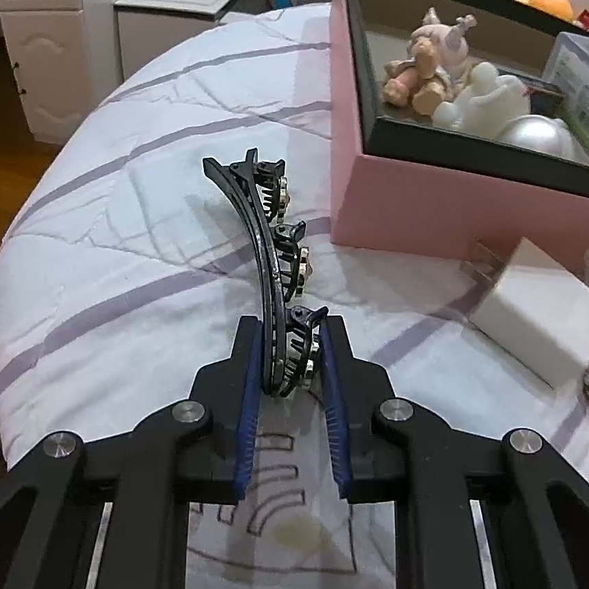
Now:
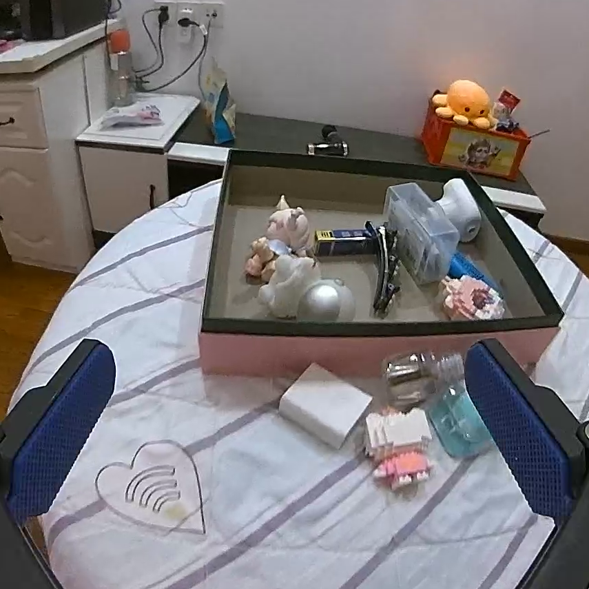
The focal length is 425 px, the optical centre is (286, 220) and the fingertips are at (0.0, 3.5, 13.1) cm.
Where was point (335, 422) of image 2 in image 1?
[569, 339]
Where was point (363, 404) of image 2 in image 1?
out of view
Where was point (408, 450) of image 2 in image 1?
out of view
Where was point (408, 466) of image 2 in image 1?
out of view
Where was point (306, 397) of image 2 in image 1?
[525, 291]
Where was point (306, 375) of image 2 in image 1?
[520, 255]
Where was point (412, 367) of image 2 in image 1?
out of view
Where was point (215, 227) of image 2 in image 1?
[349, 29]
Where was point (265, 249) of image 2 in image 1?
[427, 62]
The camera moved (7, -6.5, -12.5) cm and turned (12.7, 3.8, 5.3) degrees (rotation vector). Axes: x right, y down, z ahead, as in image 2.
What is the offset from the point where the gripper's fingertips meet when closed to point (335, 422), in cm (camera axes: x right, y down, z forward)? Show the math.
Match in image 1: (569, 339)
Lens distortion: too large to triangulate
Depth by eye ≈ 24.3 cm
Right of the camera ≈ 3.1 cm
Down from the camera ≈ 12.6 cm
From the fingertips = (right, down, depth) - fingertips = (3.1, 12.6, 24.3) - (0.0, 3.5, 13.1) = (3.1, 9.1, 11.2) cm
Between the fingers? no
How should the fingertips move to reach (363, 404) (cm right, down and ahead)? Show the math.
Match in image 1: out of view, so can't triangulate
Depth by eye ≈ 25.5 cm
Right of the camera ≈ 5.0 cm
Down from the camera ≈ 12.0 cm
From the fingertips = (right, down, depth) - fingertips = (5.0, 12.0, 25.5) - (0.0, 3.5, 13.1) = (5.0, 8.5, 12.4) cm
Between the fingers? no
